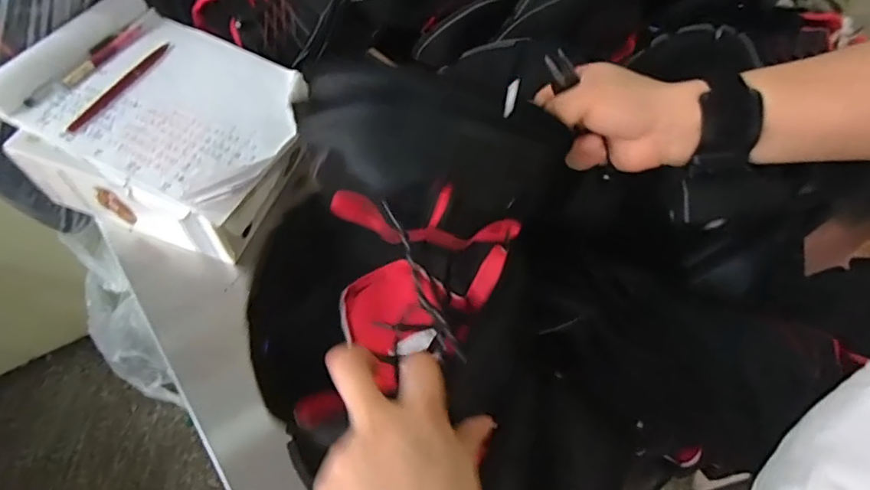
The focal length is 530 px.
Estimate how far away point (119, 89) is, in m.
0.533
